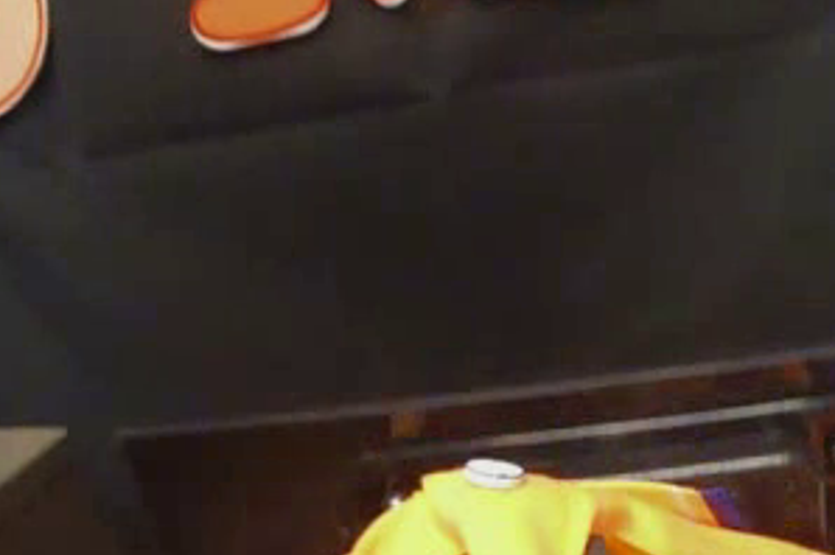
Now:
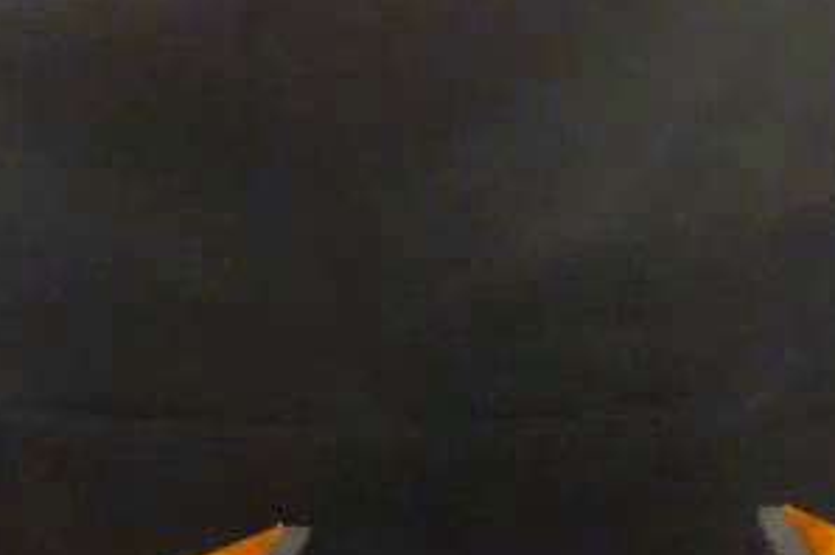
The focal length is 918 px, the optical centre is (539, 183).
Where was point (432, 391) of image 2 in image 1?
hidden
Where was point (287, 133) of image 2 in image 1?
[460, 234]
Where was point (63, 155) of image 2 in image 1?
[270, 270]
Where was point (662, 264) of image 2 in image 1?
[791, 313]
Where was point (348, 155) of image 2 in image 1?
[514, 247]
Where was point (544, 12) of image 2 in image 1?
[658, 111]
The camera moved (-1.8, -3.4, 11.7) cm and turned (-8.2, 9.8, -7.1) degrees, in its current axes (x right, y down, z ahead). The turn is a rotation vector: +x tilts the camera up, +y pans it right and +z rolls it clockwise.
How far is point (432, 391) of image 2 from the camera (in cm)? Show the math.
In image 1: hidden, so can't triangulate
Depth ≈ 68.2 cm
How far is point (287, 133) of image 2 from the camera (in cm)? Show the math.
In image 1: (460, 234)
Lens distortion: too large to triangulate
Depth ≈ 60.3 cm
